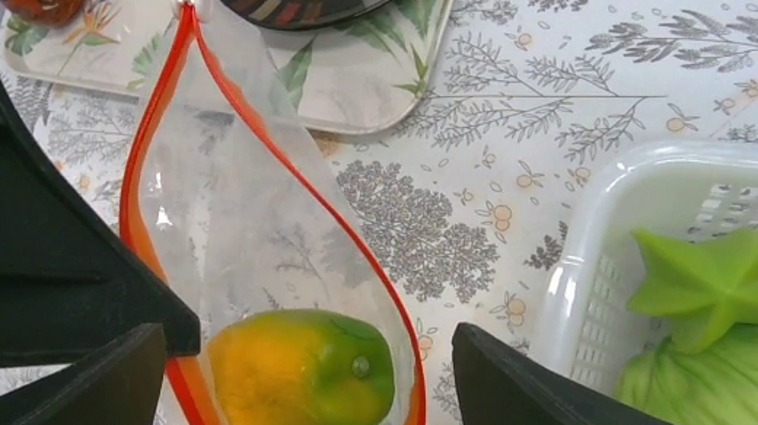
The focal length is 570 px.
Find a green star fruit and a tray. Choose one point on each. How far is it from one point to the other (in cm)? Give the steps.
Green star fruit: at (698, 287), depth ≈ 20.9 cm
Tray: at (384, 69), depth ≈ 40.8 cm
Difference in the image plane ≈ 17.4 cm
Depth difference = 40.8 − 20.9 = 19.9 cm
Straight-line distance = √(difference in the image plane² + depth difference²) = √(17.4² + 19.9²) = 26.4 cm
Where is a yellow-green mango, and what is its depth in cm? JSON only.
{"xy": [301, 382], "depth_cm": 19.8}
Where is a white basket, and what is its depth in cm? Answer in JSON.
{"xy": [576, 280], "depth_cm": 24.3}
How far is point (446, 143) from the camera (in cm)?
38.5
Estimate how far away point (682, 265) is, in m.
0.216
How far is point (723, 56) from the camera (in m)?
0.327
